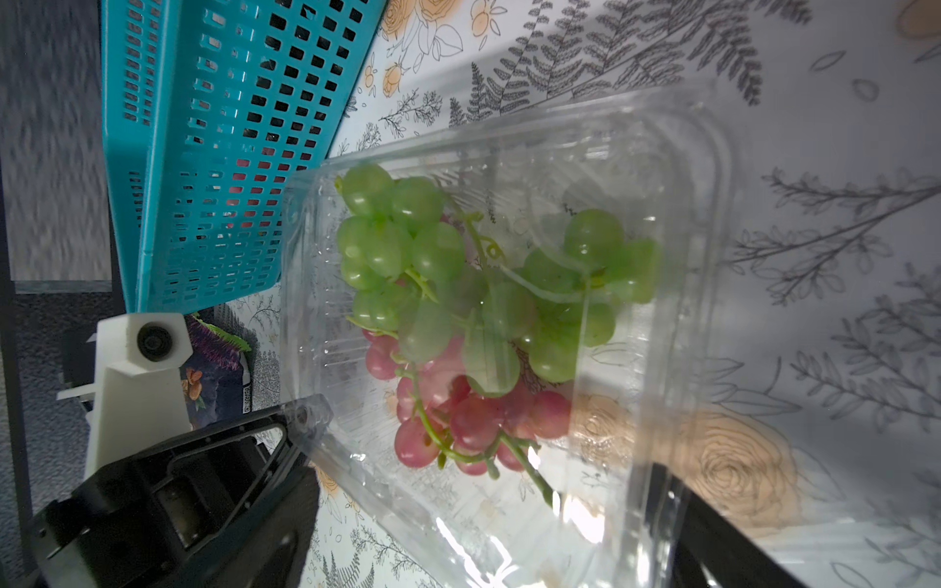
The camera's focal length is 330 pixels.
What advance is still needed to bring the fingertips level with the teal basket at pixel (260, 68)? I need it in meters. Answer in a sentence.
In the gripper's forward direction, the gap from the tips to the teal basket at pixel (260, 68) measures 0.156 meters.
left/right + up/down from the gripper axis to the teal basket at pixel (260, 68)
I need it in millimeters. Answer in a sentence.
The in-plane displacement from the gripper axis to the teal basket at pixel (260, 68) amounts to 123 millimeters left and 112 millimeters up.
